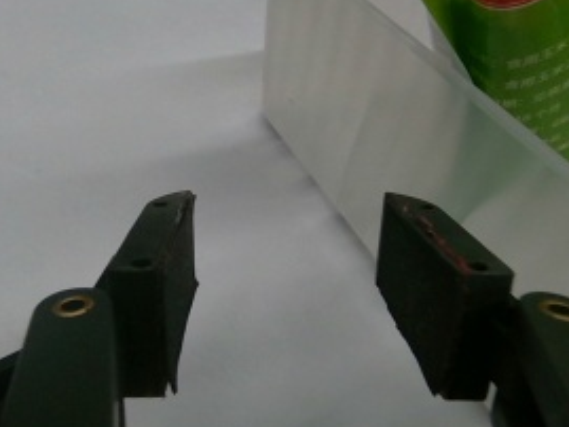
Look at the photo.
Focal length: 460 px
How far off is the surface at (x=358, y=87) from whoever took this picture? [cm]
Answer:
17.0 cm
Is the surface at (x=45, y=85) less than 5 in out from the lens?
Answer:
no
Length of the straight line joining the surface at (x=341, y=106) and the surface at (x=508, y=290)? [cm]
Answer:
12.1 cm
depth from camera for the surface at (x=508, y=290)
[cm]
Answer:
7.5 cm
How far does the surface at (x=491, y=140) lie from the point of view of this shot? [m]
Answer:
0.129 m
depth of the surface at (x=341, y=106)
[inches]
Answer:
7.2 in
